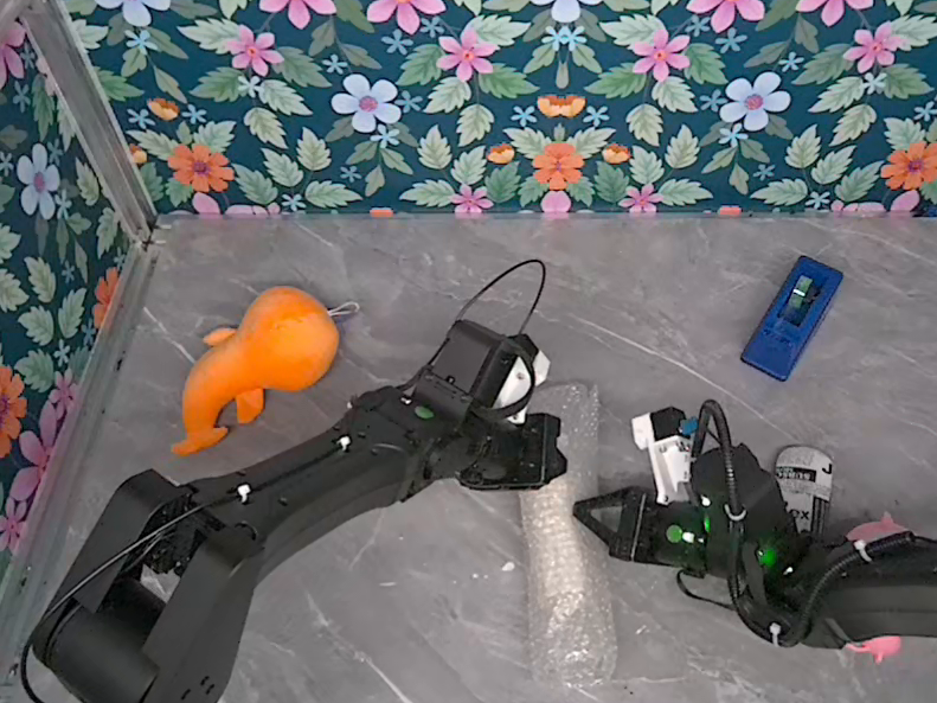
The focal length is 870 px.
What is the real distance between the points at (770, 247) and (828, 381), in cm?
22.9
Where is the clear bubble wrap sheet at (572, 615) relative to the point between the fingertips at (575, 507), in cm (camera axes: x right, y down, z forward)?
-0.7, 8.6, -6.2
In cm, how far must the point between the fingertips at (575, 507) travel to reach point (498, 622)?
14.0
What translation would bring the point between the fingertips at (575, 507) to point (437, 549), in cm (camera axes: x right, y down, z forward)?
-14.3, 5.6, 5.0
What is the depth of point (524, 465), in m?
0.790
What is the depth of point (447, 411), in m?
0.710
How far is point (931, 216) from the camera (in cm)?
124.6
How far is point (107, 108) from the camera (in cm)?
111.6
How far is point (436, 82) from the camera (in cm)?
109.5
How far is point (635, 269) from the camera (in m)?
1.174
